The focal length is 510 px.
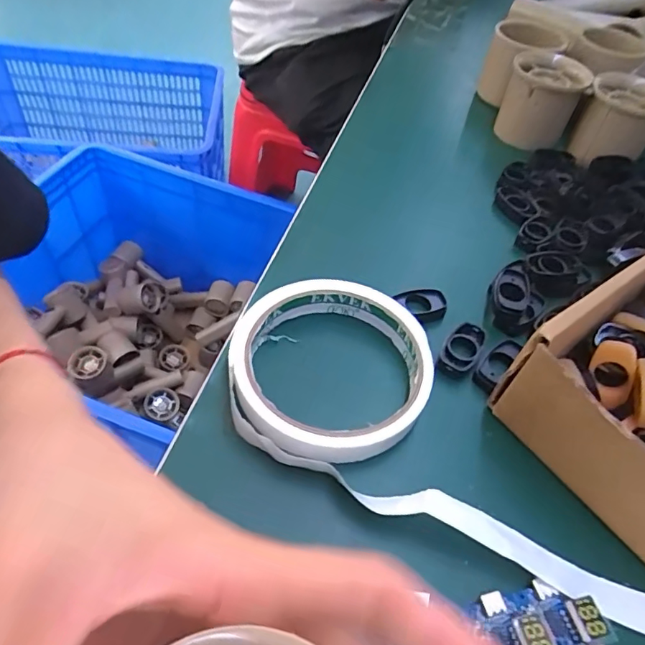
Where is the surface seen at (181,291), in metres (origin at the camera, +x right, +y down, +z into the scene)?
(-0.305, -0.066, 1.106)

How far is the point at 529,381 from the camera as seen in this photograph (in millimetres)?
212

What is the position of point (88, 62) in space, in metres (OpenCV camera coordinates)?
(-0.546, -0.606, 1.196)

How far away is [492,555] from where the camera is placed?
19.0 centimetres

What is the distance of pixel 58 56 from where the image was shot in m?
1.184

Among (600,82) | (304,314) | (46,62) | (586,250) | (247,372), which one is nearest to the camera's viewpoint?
(247,372)

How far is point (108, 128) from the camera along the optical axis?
51.18 inches

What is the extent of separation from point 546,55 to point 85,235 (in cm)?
91.2

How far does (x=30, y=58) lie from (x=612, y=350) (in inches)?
55.23

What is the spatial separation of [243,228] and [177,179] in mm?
146

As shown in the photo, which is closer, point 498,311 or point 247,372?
point 247,372

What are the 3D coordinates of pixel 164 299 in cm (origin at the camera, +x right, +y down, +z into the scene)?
(-32.5, -4.8, 105.2)

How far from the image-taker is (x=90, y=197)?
1015 millimetres

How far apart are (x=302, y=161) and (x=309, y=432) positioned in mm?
1166

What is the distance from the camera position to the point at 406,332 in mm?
247

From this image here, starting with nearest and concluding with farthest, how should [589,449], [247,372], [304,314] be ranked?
[589,449] → [247,372] → [304,314]

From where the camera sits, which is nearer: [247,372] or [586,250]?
[247,372]

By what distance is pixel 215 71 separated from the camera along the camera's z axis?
1.190 meters

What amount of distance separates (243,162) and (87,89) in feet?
1.493

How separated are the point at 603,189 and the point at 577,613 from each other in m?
0.275

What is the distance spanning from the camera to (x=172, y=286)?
109.7 centimetres

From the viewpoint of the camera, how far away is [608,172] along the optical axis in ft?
1.190

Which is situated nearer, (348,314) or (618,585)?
(618,585)
